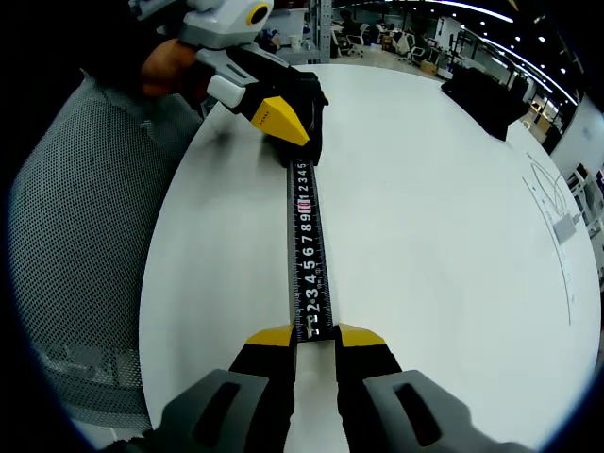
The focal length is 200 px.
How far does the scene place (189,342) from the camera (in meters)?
0.117

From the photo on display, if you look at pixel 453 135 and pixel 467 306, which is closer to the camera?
pixel 467 306

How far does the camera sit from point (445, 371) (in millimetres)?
99

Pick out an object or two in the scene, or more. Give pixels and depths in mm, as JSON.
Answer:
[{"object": "case", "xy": [300, 99], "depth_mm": 145}, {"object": "dark numbered blade", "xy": [310, 249], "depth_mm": 141}]

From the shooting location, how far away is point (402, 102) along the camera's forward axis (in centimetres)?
28.2

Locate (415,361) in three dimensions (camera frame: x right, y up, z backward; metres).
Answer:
(0.076, -0.094, -0.107)

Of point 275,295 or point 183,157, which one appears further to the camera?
point 183,157

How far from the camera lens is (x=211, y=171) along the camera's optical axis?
7.88 inches

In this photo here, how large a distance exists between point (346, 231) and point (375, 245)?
25mm

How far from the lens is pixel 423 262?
5.67 inches

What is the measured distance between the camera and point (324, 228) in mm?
161

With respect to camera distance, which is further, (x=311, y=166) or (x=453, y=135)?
(x=453, y=135)

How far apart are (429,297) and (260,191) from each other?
0.569ft

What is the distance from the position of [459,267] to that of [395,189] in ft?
0.316

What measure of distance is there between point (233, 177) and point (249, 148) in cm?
4.9

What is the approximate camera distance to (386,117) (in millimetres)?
248

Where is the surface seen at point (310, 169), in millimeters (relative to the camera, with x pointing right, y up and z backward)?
(0, 57, -177)

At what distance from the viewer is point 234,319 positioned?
5.03 inches
